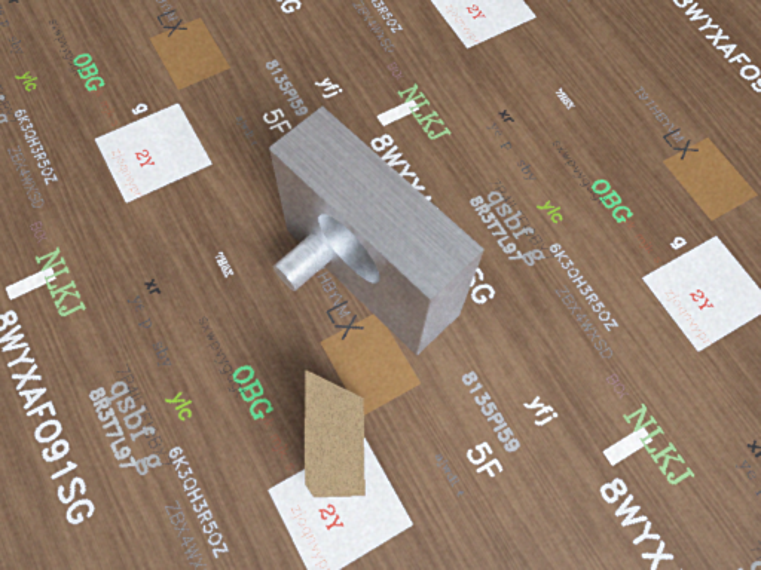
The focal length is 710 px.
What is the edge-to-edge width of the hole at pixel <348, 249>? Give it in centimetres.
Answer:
4.3
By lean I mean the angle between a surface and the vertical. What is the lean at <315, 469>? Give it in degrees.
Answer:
24
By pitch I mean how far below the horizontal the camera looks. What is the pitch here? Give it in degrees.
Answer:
68
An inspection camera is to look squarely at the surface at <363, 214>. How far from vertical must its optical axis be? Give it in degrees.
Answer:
0
